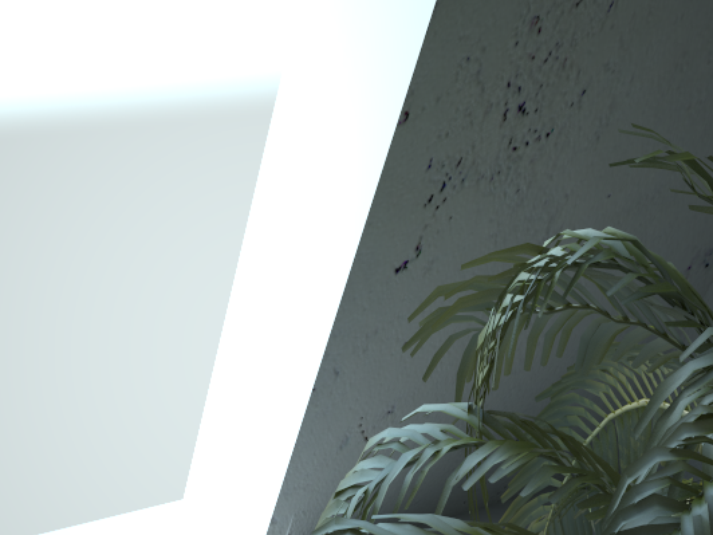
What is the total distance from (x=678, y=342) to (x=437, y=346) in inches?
42.7

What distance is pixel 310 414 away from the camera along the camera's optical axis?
2.15m

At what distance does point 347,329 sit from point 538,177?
0.40 m

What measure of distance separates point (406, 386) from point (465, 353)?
973mm

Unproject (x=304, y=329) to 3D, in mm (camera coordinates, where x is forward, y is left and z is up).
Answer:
(2091, 91, -109)

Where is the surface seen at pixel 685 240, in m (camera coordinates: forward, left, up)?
(2.36, -0.64, 0.05)

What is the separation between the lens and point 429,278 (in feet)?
6.70

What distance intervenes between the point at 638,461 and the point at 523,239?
1.30 metres

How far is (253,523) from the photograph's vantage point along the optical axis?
7.89ft

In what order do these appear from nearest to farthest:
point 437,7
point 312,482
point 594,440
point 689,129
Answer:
1. point 594,440
2. point 437,7
3. point 689,129
4. point 312,482

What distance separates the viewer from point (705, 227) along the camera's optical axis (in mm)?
2360

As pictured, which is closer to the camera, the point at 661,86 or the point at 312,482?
the point at 661,86

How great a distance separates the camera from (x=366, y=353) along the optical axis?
210 cm

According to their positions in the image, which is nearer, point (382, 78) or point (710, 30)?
point (382, 78)

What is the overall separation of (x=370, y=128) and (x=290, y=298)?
43 cm

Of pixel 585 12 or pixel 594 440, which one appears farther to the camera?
pixel 585 12

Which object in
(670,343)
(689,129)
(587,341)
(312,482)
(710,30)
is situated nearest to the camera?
(670,343)

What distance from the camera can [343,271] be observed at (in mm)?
1944

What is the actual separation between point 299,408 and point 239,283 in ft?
0.97

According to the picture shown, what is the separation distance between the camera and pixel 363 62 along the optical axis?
1806 millimetres

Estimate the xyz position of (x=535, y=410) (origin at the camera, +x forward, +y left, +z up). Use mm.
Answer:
(2540, -379, -306)

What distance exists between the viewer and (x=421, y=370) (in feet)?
7.30

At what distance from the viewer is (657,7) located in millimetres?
1858
